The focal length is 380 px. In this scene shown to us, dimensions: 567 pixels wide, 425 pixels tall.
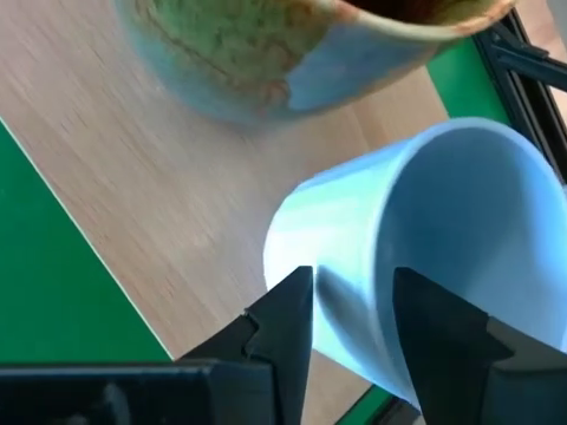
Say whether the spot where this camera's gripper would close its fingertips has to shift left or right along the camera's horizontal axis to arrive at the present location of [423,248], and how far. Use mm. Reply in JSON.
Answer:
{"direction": "right", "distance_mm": 41}

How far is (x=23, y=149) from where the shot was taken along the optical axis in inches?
5.80

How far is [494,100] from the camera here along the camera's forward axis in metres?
0.45

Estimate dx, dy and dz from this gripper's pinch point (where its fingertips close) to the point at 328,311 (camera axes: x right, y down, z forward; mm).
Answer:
(-7, 10, 7)

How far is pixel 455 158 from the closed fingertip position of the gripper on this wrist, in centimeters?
5.9

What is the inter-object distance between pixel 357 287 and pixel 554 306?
76 millimetres

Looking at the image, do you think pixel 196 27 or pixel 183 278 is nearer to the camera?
pixel 196 27

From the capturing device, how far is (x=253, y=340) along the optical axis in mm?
64

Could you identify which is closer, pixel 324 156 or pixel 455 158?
pixel 455 158

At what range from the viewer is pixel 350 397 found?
0.19m

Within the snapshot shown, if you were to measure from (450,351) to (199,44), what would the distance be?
0.08 metres

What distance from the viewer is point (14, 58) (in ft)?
0.48

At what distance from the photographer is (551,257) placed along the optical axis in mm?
123

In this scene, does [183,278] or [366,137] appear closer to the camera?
[183,278]

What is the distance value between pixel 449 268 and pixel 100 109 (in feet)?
0.51

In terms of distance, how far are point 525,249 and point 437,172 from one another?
4.2 centimetres

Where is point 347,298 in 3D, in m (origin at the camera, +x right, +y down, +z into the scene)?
(0.018, 0.023, 0.103)

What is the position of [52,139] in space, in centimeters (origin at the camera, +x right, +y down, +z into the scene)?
(-8.6, -2.7, 15.1)

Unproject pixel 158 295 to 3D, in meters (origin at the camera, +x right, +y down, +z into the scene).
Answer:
(-0.051, 0.034, 0.162)

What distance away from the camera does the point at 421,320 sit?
8.1 cm

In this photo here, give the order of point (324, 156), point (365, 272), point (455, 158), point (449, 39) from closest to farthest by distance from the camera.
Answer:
1. point (449, 39)
2. point (365, 272)
3. point (455, 158)
4. point (324, 156)

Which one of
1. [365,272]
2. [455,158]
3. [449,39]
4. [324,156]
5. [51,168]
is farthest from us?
[324,156]

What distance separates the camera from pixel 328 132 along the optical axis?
0.19 m

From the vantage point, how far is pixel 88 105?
0.510 feet

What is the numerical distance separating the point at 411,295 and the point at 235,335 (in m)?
0.04

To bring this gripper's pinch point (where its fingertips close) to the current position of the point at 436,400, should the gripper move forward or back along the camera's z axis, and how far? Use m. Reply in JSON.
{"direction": "back", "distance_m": 0.034}

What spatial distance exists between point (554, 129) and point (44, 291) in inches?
22.71
